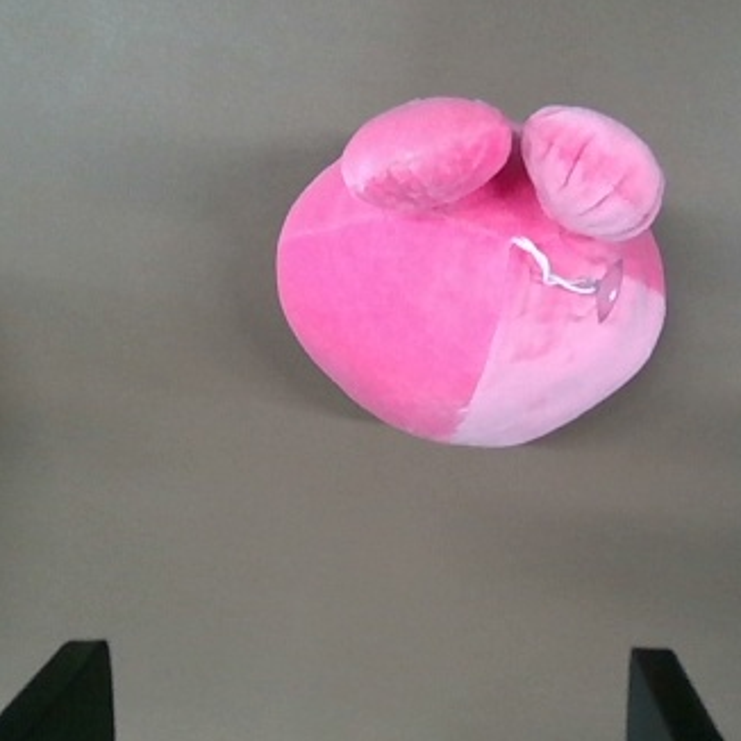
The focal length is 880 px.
Question: Up or down, going by the wrist camera, to point the end effector at the toy at pixel (469, 271)?
Answer: up

Question: left or right of the jaws: the toy at pixel (469, 271)
Answer: right

